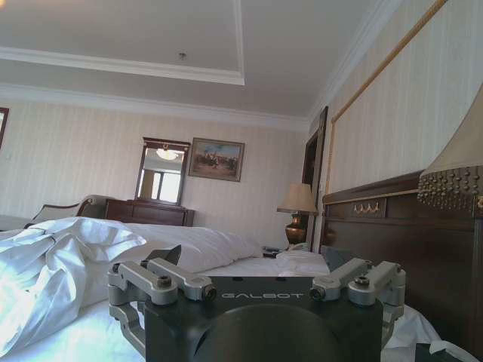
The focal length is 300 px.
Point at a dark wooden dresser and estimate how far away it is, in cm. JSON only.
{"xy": [134, 211], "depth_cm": 388.8}
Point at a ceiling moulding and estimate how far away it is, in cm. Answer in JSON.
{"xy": [13, 92], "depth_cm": 455.4}
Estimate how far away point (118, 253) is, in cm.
105.4
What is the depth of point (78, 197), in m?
4.37
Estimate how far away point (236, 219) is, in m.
4.27
